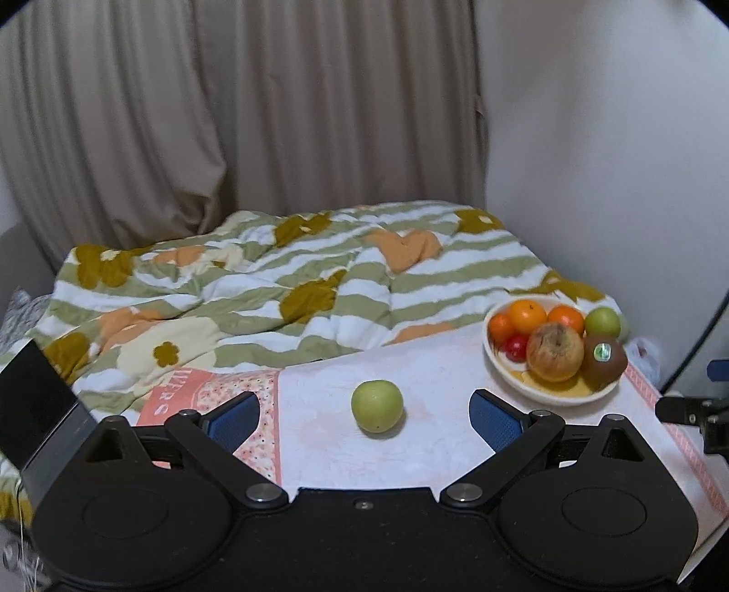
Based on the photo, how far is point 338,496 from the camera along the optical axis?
0.203 feet

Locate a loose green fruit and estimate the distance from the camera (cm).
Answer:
(377, 405), 32.9 cm

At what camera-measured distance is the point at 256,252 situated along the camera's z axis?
108.1 centimetres

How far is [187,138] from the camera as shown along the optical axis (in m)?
1.01

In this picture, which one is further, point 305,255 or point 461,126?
point 461,126

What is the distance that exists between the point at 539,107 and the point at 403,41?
0.62 meters

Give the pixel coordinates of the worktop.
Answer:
(456, 437)

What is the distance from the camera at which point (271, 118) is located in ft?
3.82

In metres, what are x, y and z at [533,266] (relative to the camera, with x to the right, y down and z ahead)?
(0.477, -0.146, 0.883)

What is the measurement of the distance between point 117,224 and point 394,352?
4.365 ft

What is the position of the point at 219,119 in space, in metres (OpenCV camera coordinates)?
(-0.566, -0.769, 1.074)

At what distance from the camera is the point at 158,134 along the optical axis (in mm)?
962

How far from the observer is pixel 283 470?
1.040 feet

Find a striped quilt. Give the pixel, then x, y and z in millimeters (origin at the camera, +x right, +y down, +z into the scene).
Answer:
[274,291], at (-241, -69, 878)

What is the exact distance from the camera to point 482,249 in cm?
98.9

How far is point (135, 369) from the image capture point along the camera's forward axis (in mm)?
660

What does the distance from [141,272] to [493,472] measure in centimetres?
111.1

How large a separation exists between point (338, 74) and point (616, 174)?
41.13 inches

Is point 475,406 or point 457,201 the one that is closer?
point 475,406
